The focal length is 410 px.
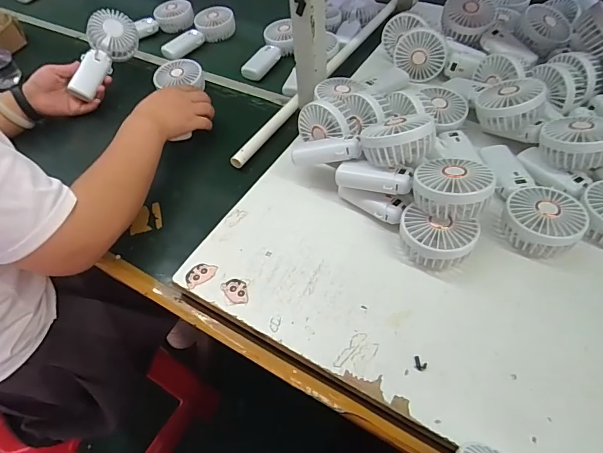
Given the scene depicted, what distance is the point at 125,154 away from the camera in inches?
21.63

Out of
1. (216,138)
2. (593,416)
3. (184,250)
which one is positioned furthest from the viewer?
(216,138)

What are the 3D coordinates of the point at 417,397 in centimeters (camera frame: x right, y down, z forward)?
(11.2, 16.6, 39.6)

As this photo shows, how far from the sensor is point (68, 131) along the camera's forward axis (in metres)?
0.810

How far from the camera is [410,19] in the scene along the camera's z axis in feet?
2.415

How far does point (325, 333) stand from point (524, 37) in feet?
2.097

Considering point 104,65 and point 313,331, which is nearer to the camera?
point 313,331

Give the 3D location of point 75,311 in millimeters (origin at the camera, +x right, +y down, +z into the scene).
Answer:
(-335, 126, 605)

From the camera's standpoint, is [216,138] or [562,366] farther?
[216,138]

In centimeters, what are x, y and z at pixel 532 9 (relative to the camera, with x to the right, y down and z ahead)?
(40.3, -37.8, 71.1)

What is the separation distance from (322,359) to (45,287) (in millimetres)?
408

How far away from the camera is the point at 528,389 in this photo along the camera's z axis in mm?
402

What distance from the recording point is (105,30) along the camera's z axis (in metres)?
0.767

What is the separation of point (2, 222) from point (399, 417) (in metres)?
0.442

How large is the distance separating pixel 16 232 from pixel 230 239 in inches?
9.08

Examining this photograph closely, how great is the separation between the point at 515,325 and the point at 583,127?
0.271 m

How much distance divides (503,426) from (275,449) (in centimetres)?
83.4

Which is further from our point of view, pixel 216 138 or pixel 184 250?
pixel 216 138

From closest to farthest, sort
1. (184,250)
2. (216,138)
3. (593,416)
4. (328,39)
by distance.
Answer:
(593,416), (184,250), (216,138), (328,39)

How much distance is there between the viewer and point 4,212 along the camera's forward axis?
41.6 cm

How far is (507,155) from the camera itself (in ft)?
1.891

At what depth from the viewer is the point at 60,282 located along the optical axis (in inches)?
23.02

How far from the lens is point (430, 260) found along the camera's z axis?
1.548 feet
